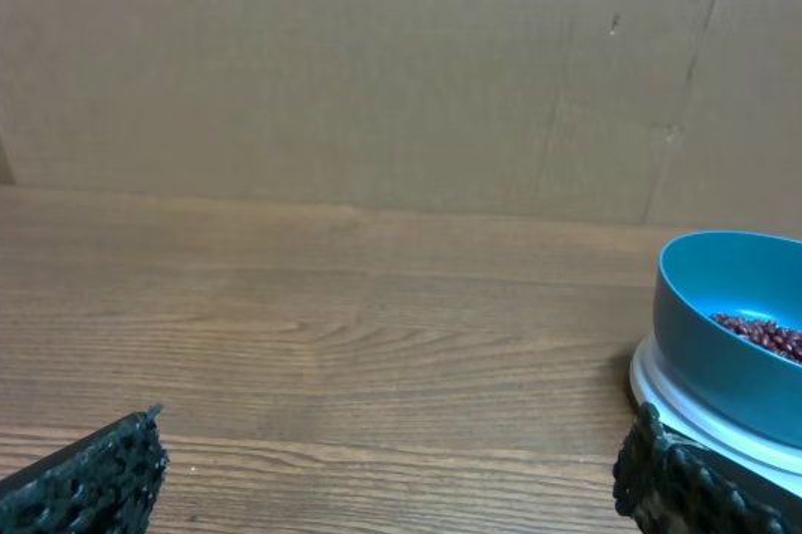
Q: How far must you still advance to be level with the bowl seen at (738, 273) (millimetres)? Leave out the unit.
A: 253
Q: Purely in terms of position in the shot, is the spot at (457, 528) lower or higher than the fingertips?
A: lower
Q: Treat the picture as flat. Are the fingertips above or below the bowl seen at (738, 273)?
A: below
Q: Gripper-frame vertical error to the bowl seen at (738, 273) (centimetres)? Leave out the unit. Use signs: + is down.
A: 8.9
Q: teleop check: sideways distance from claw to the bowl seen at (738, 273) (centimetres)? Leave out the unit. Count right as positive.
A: 25.4
